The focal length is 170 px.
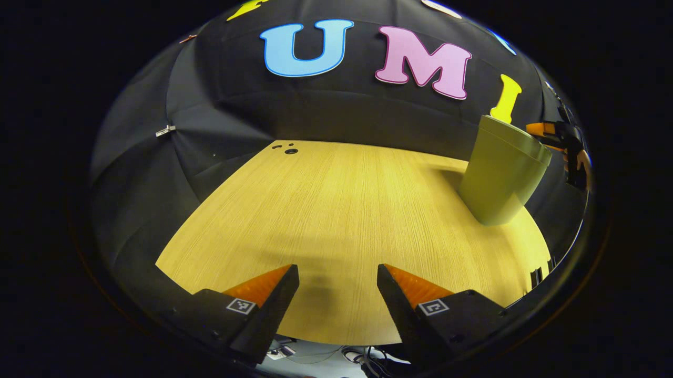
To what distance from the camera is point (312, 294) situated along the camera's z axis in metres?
0.215

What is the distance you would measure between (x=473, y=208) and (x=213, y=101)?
1.065 metres

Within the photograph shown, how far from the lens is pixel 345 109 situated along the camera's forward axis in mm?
568

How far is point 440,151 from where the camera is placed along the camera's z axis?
2.069 feet

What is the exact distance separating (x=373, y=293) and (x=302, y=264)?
0.131m

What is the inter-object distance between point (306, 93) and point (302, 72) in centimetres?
10.1

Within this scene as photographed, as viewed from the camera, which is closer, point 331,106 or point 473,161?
point 473,161

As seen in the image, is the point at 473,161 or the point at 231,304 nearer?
the point at 231,304

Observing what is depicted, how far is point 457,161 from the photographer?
2.252ft

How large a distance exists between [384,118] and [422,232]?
49.1 centimetres

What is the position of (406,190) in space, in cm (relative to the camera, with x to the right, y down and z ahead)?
(20.6, -1.3, 46.6)

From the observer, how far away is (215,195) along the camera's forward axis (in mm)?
406

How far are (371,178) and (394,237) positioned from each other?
0.244m

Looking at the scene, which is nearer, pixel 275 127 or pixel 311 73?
pixel 311 73

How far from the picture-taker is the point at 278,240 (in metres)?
0.303

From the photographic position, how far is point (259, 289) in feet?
0.318

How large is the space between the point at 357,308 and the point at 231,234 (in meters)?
0.292

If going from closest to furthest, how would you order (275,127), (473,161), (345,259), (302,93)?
(345,259), (473,161), (302,93), (275,127)

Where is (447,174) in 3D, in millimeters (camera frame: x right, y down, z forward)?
(442, -92, 567)

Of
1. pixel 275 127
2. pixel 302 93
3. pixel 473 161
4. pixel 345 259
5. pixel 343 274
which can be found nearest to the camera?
pixel 343 274

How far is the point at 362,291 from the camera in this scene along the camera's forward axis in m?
0.224

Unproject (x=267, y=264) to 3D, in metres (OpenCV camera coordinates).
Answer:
(-0.121, 0.140, 0.255)

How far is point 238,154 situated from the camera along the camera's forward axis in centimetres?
68.7
